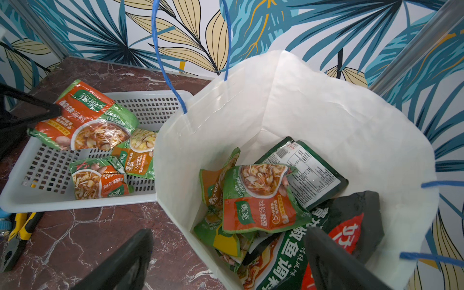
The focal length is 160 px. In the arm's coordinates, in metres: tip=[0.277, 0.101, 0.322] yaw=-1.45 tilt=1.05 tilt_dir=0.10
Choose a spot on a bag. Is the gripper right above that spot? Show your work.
Bag: pixel (301, 100)
Going straight down, the gripper lands at: (224, 251)
Error right in the image ≈ 0.131 m
Error up in the image ≈ 0.208 m
Image right, in the arm's axes = (cos(yaw), sin(yaw)) = (cos(-1.45), sin(-1.45)) = (0.121, -0.993)
Image up, in the arm's axes = (-sin(yaw), cos(yaw)) = (0.993, 0.121)
Move = error right × image right + error up × image up = 0.131 × (0.121, -0.993) + 0.208 × (0.993, 0.121) = (0.222, -0.105) m
Target = tip + move = (0.277, 0.101) + (0.222, -0.105) = (0.499, -0.004) m
Distance to move = √(0.222² + (-0.105)²) = 0.246 m
Lined up (within 0.02 m)? 0.246 ≥ 0.02, so no
